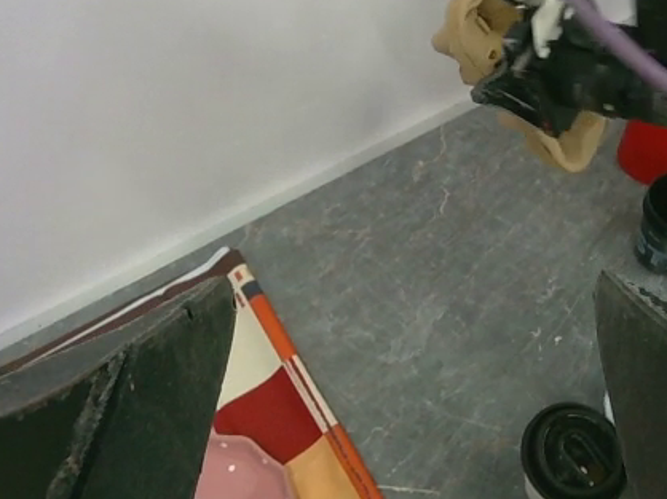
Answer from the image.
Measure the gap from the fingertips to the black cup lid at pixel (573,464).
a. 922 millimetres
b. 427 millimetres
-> b
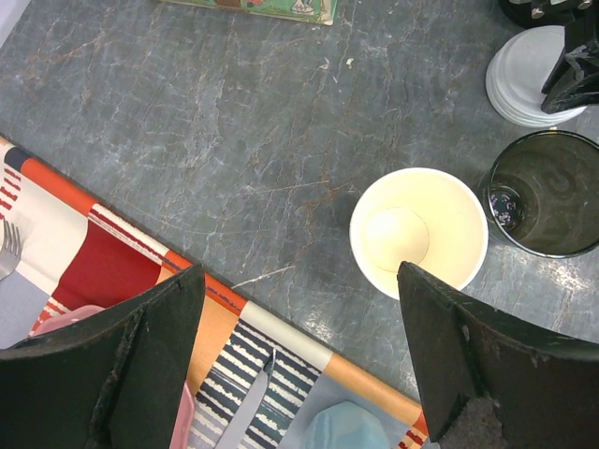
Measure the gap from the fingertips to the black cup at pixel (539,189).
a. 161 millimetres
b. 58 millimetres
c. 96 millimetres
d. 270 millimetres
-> d
